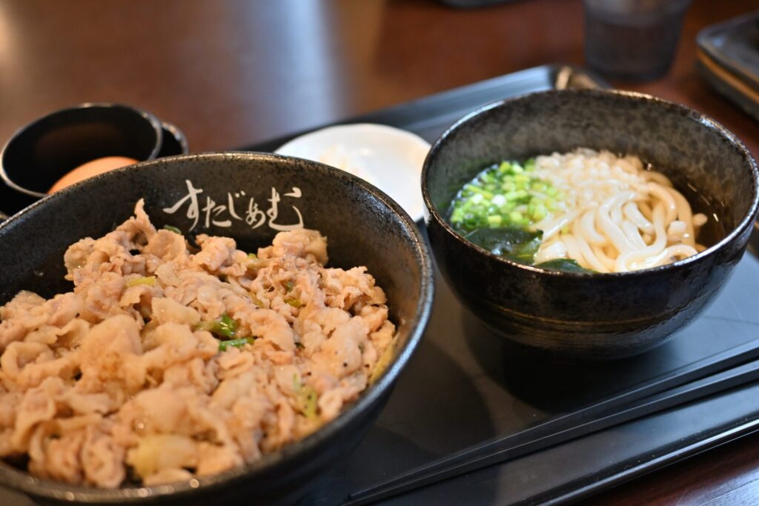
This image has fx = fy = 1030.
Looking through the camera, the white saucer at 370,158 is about 61.5 centimetres away.
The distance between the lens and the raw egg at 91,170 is 57.1 centimetres.
